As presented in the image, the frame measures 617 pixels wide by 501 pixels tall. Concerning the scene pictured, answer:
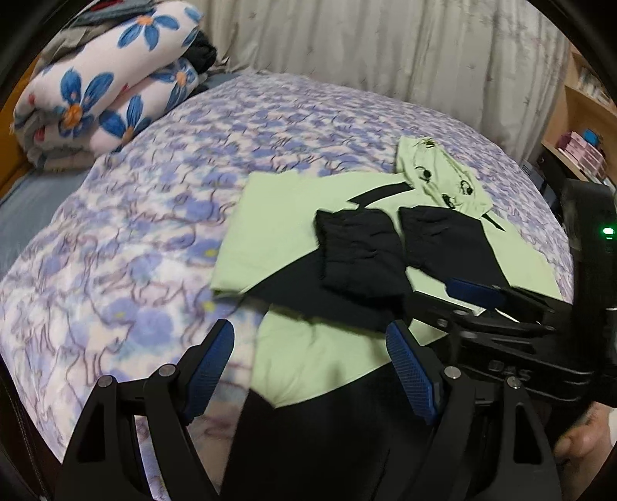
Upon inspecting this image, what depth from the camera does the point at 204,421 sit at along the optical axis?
5.20 inches

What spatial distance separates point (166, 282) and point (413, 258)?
0.287 metres

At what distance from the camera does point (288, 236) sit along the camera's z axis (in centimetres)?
25.7

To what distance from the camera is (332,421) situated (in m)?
0.147

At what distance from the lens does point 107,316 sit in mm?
167

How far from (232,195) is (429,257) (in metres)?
0.282

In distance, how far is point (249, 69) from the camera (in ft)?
3.248

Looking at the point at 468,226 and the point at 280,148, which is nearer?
the point at 468,226

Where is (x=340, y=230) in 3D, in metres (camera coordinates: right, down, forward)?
(0.034, -0.031, 0.236)

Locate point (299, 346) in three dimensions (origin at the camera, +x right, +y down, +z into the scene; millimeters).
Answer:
(-7, 70, 186)

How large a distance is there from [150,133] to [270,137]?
0.332 metres

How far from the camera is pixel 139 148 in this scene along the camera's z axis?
395mm

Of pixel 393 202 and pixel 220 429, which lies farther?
pixel 393 202

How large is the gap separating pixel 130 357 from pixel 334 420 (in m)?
0.175

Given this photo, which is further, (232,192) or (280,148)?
(280,148)

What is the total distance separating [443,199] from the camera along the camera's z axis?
398mm

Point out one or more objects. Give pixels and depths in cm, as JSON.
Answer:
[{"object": "black hem", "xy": [328, 431], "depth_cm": 14.0}, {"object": "light green hoodie", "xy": [278, 215], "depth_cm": 28.2}]

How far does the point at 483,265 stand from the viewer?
0.954ft
